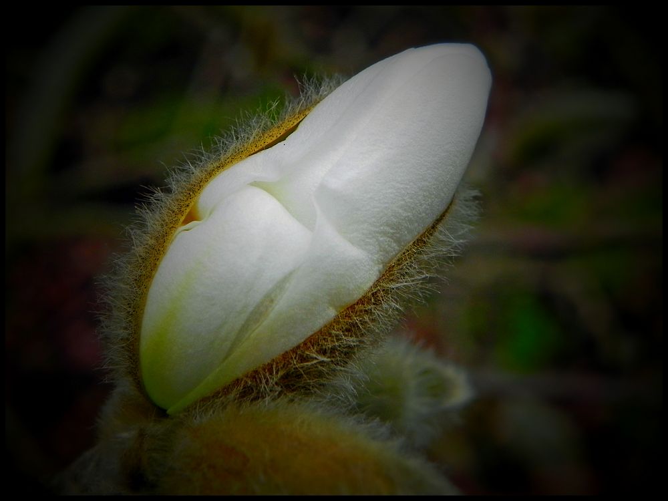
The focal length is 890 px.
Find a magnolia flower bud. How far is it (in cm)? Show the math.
Pixel: (304, 220)
Endpoints: (141, 373), (483, 57)
Span in pixels = √((483 − 141)² + (373 − 57)²) = 466 px
Physical span ≈ 5.2 cm
Distance from the camera = focal length × physical span ÷ span in pixels = 890 × 5.2 ÷ 466 = 9.9 cm
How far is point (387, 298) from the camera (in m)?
0.104
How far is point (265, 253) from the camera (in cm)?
9.7
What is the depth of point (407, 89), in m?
0.100
